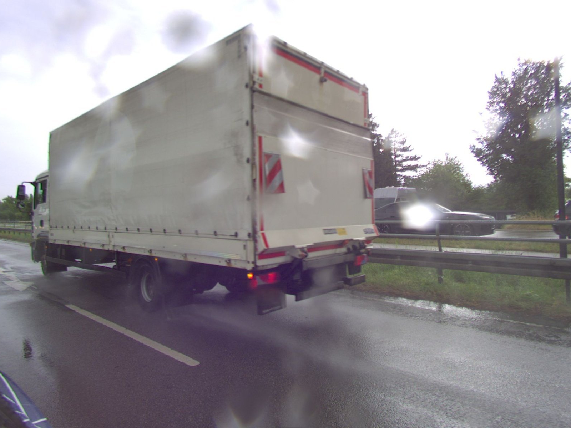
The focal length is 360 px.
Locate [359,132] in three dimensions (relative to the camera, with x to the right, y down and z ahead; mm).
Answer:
(595, -635, 2853)

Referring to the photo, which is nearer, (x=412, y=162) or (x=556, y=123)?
(x=412, y=162)

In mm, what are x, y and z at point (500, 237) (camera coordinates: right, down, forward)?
(3692, 388, 6019)

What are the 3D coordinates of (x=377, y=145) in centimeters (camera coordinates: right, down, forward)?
(72, -52, 277)

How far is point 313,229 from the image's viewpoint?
3188 mm

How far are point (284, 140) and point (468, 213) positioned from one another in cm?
275

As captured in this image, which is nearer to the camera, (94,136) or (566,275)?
(566,275)

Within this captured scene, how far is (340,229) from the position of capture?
9.76 ft

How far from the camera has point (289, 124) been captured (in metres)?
3.38

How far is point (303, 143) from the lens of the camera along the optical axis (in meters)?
3.27

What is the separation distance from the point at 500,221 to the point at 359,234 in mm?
4382

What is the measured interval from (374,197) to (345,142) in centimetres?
52

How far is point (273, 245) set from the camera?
3.49 m

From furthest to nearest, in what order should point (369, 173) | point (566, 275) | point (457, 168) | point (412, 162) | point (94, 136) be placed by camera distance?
1. point (94, 136)
2. point (566, 275)
3. point (457, 168)
4. point (412, 162)
5. point (369, 173)

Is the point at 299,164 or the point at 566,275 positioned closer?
the point at 299,164

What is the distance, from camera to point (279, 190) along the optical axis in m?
3.48

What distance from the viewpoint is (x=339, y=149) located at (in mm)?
2994

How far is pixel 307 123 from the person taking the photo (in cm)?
322

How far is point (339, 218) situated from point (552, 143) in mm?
29390

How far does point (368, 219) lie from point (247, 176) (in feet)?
4.91

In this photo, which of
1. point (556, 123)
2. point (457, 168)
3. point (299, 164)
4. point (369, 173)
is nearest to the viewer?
point (369, 173)

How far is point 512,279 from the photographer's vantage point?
6.74 meters

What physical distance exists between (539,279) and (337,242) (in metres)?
5.68
